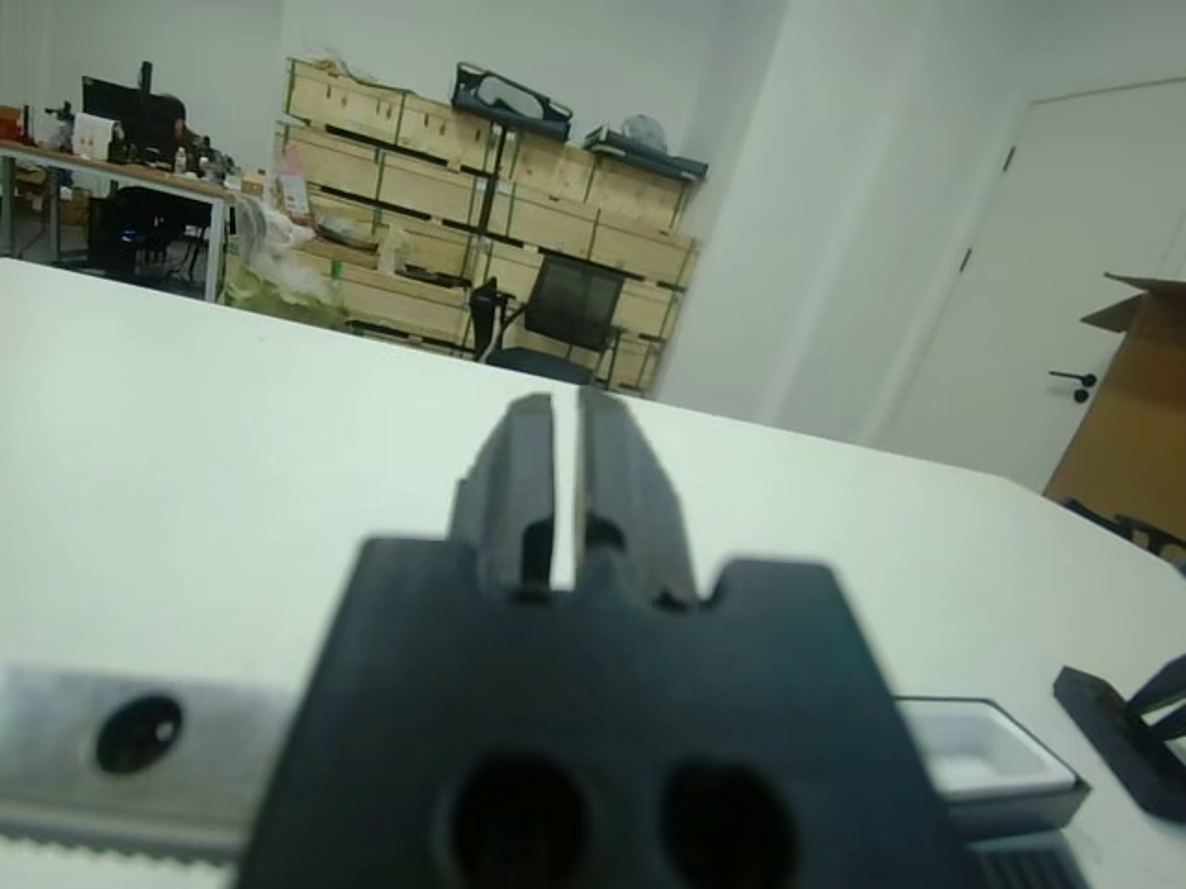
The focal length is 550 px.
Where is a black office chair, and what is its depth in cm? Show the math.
Location: (562, 308)
Opposite edges: (468, 305), (613, 327)
Span in the image = sqrt((613 - 468)^2 + (327 - 305)^2) = 147 px
True span ≈ 66.5 cm
Depth = focal length * true span / span in the image = 550 * 66.5 / 147 = 248.8 cm
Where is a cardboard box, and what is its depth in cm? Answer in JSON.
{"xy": [1131, 399], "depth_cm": 159.2}
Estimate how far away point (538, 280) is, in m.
2.477
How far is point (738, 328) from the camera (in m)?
2.743
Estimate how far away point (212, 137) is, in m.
3.033
